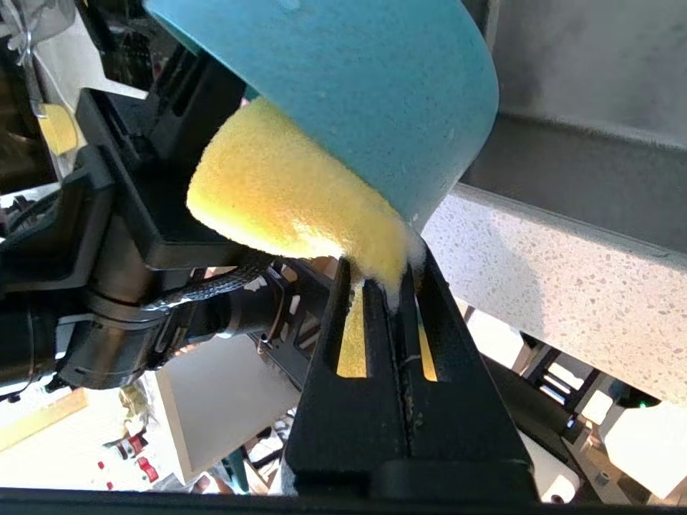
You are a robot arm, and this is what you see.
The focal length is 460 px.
Point (595, 286) — depth? Round it.

It's 33 centimeters away.

Point (600, 34) — depth? Round it.

It's 44 centimeters away.

Point (684, 107) — depth? Round it.

It's 41 centimeters away.

Point (539, 38) — depth? Round it.

It's 49 centimeters away.

Point (174, 290) — depth? Round it.

It's 23 centimeters away.

Point (140, 262) — depth? Round it.

It's 21 centimeters away.

Point (590, 23): less than 30 centimeters from camera?

No.

Please determine how far apart point (140, 262) and point (590, 23) are. Round it.

It's about 46 centimeters.

